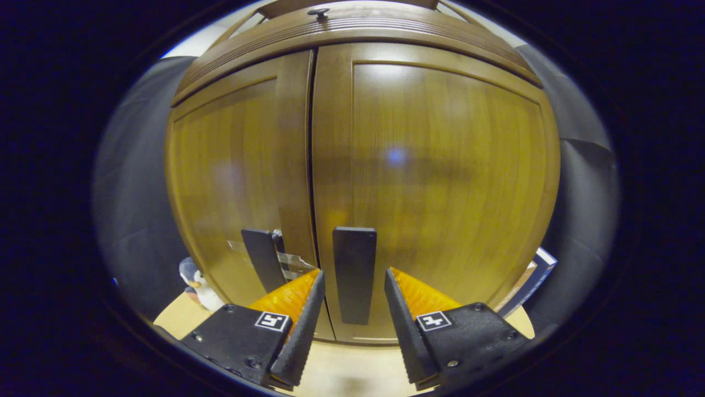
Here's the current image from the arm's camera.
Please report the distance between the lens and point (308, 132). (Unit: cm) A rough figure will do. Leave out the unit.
12
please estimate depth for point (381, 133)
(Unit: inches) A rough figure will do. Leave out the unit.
5
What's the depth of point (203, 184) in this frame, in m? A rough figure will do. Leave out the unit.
0.16
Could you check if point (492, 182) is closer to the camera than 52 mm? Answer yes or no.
No
